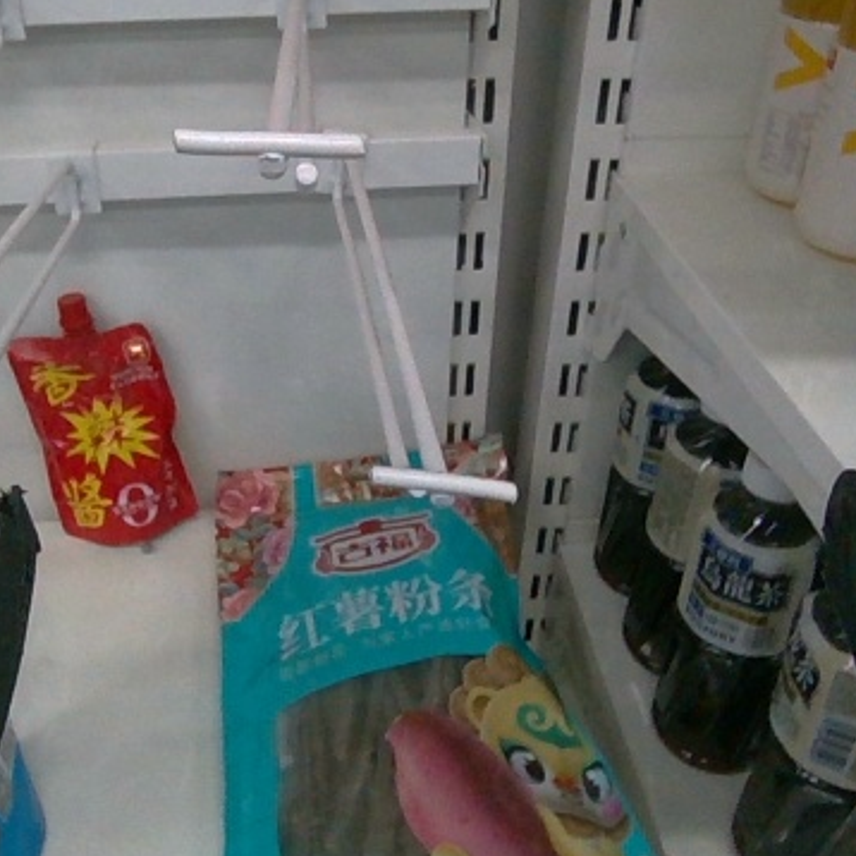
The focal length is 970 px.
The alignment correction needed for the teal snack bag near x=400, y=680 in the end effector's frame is 3 cm right and 34 cm down.
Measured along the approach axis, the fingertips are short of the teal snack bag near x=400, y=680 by 26 cm.
